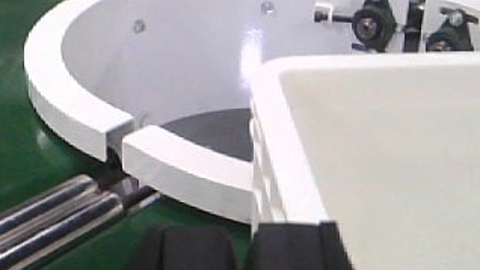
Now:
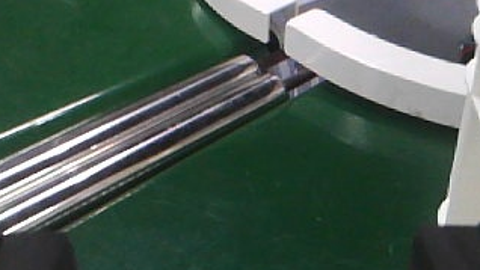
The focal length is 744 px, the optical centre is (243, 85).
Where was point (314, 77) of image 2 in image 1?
[154, 193]
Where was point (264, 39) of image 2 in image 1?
[103, 158]
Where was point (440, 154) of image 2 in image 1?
hidden
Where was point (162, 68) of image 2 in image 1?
out of view
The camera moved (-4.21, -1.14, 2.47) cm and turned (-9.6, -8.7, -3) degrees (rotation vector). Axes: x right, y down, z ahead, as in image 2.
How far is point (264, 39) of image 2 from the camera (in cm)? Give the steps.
Match in image 1: (103, 158)
Lens distortion: small
With the camera's turn undone = (103, 158) rotated by (9.6, 8.7, 3) degrees = (218, 28)
Shift in x = 218 - 264 = -46 px
Pixels from centre = 218 - 243 = -25 px
Depth = (focal length * move right - pixels from centre * move ahead) / shift = (744 * (-4.21) - (-25) * 2.47) / (-46) = (-3132.24 - (-61.75)) / (-46) = -3070.49 / (-46) = 66.7 cm
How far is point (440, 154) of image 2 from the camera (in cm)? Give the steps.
Match in image 1: hidden, so can't triangulate
Estimated depth ~ 55.1 cm
